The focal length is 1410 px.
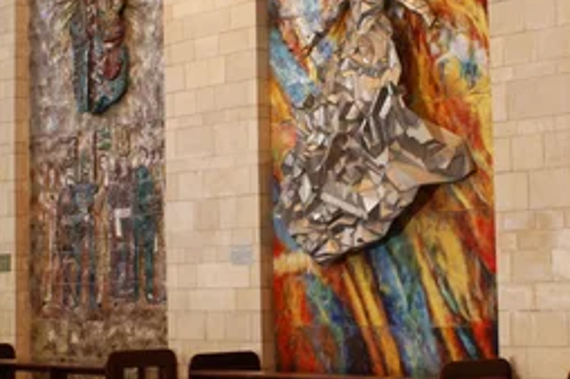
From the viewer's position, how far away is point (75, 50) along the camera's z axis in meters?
12.7

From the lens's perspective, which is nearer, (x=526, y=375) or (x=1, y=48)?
(x=526, y=375)

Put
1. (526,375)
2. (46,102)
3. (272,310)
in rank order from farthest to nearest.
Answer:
(46,102), (272,310), (526,375)

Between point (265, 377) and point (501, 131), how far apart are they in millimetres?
2401

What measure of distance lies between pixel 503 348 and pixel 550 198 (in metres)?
1.01

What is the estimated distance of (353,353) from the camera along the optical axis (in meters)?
10.0

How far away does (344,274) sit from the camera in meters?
10.1

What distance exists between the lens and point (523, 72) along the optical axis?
8895 mm

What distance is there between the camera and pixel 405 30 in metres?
9.80

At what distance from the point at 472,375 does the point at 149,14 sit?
4.85m

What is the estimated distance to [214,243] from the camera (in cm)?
1105

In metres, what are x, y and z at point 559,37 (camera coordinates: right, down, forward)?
(1.69, -0.94, 8.70)

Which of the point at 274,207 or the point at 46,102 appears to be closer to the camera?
the point at 274,207

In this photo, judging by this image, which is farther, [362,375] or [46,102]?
[46,102]

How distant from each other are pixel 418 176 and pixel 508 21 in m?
1.24

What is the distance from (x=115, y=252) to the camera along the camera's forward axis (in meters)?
12.1

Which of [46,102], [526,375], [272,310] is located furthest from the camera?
[46,102]

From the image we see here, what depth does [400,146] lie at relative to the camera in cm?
963

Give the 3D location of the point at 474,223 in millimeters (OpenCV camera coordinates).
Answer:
(1240, 219, 9271)

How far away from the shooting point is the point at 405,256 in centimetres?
966

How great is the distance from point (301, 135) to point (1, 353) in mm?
3732

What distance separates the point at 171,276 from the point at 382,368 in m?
2.32

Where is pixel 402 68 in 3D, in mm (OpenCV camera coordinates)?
(815, -839, 9773)
